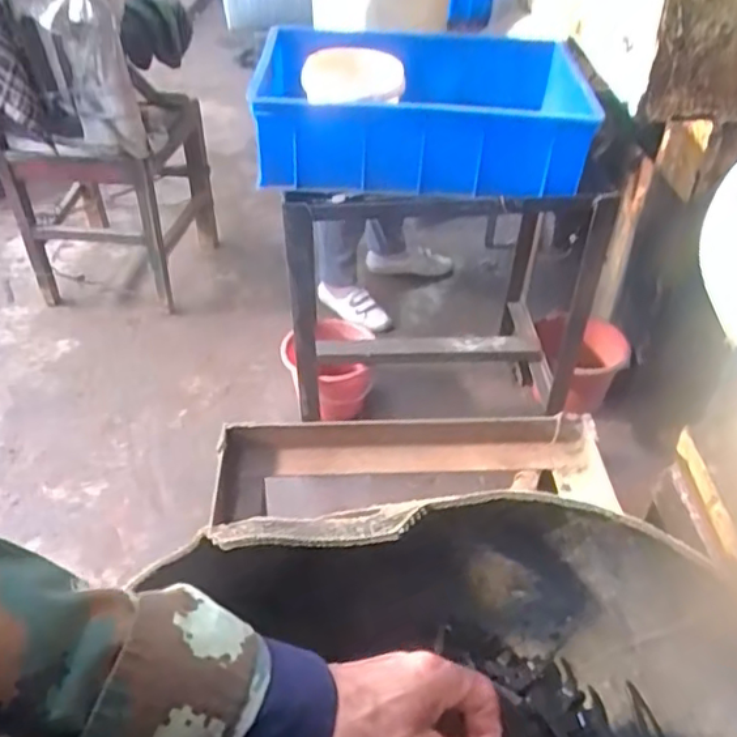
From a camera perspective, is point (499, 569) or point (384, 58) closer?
point (499, 569)

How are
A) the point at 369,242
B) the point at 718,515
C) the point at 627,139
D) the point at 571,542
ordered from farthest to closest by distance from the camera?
the point at 369,242, the point at 627,139, the point at 718,515, the point at 571,542

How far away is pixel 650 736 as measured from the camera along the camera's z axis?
497 millimetres

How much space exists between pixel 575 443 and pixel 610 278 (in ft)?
3.69

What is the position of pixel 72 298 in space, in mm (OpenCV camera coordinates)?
(-890, -210, 2231)

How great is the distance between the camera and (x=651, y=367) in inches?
64.75

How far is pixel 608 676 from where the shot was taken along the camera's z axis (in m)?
0.52

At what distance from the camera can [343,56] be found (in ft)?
4.12

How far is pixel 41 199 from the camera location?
235.6 centimetres

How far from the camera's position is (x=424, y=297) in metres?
2.24

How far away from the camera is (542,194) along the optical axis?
116.1cm

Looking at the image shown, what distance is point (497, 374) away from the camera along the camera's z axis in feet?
6.15

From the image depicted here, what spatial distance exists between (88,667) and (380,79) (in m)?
1.17

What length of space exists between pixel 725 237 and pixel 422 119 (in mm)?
539

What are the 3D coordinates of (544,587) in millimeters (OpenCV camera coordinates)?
(125, 155, 527)

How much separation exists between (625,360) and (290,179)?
0.87 m

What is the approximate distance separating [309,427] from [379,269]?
60.33 inches

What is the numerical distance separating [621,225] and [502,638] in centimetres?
132.7

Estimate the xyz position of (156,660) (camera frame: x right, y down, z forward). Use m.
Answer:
(-0.095, 0.131, 0.332)

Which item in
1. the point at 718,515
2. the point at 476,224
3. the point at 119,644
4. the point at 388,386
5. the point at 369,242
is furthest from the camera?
the point at 476,224

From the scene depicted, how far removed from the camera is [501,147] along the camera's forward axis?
1.12 m

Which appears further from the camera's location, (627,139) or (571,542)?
(627,139)

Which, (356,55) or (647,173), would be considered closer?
(356,55)
